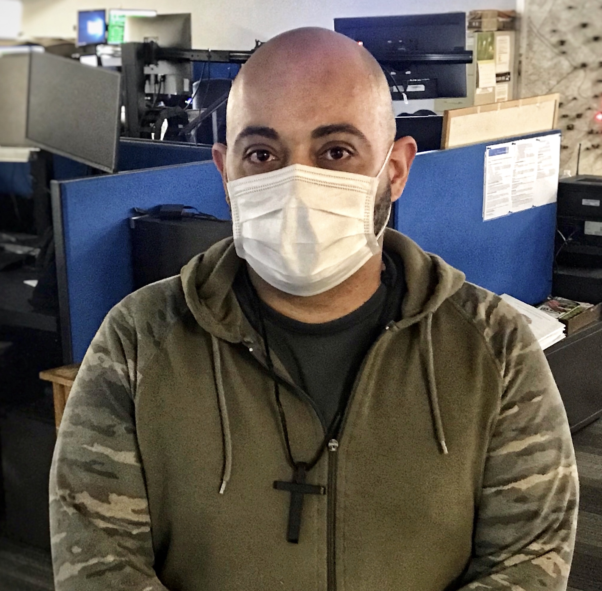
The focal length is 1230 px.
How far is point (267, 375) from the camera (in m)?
1.066
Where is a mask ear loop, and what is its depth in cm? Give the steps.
Pixel: (390, 204)
Opposite edges: (379, 239), (394, 141)
Span in the image = sqrt((394 - 379)**2 + (239 - 141)**2) = 99 px
Real span ~ 8.9 cm
Depth = focal length * real span / span in the image = 1230 * 8.9 / 99 = 110.6 cm
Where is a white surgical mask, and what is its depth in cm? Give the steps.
Pixel: (305, 226)
Opposite edges: (233, 227), (388, 220)
Span in the image = sqrt((388 - 233)**2 + (227 - 220)**2) = 155 px
Real span ~ 13.6 cm
Depth = focal length * real span / span in the image = 1230 * 13.6 / 155 = 107.9 cm
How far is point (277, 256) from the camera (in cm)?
107.9
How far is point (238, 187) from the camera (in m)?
1.098
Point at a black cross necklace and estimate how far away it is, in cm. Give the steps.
Pixel: (296, 466)
Opposite edges: (249, 282), (298, 542)
Span in the image = sqrt((298 - 249)**2 + (542 - 282)**2) = 265 px
Real span ~ 22.6 cm
Depth = focal length * real span / span in the image = 1230 * 22.6 / 265 = 104.9 cm
